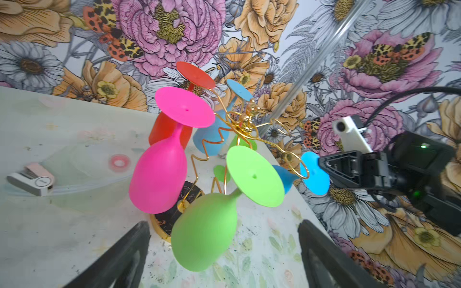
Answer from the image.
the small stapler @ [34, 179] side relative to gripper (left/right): left
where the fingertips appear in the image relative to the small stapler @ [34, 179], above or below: below
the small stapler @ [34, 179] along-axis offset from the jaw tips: 18 centimetres
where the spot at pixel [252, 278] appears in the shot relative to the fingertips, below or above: below
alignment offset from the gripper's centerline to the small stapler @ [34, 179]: left 35 centimetres, down 11 centimetres
